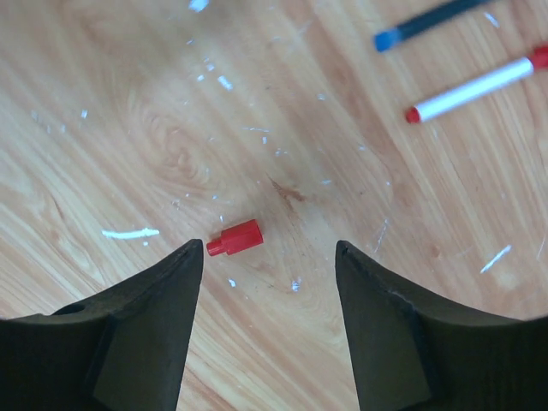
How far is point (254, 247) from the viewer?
0.21 metres

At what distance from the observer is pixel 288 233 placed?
214 mm

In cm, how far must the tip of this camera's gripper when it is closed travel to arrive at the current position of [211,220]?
6.6

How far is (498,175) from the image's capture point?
0.21 metres

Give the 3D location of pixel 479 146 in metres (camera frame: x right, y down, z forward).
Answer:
(0.131, -0.036, 0.207)

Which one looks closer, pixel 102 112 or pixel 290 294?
pixel 102 112

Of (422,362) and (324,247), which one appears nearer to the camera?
(422,362)

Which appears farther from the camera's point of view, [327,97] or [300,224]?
[300,224]

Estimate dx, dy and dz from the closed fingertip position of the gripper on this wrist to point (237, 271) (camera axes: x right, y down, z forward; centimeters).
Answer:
(-1.6, 2.5, 7.1)

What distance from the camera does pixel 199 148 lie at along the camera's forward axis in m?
0.19

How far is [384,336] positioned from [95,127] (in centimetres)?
17.7

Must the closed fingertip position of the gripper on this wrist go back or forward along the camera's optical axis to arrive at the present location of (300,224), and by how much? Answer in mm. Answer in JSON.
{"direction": "forward", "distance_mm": 64}

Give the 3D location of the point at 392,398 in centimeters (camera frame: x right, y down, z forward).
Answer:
(2.9, 4.7, 8.0)

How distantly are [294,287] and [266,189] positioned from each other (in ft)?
0.24

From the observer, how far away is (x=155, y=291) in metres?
0.09

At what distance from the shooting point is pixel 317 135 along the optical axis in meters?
0.20

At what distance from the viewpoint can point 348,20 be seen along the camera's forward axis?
0.18m

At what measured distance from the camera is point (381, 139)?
200 millimetres

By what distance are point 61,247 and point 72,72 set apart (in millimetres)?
104

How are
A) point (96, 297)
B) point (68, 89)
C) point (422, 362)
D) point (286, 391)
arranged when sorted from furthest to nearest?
point (286, 391) > point (68, 89) > point (96, 297) > point (422, 362)

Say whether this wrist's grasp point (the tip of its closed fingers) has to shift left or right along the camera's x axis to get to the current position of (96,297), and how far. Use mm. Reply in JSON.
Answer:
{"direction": "left", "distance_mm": 39}

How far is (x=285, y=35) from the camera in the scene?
17.7 centimetres

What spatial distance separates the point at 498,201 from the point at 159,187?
220 mm

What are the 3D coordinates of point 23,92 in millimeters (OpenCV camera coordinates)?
(-131, -58, 174)

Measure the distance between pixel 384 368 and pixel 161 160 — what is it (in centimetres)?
15.7

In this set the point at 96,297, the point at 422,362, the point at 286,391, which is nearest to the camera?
the point at 422,362

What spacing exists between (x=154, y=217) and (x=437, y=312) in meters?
0.17
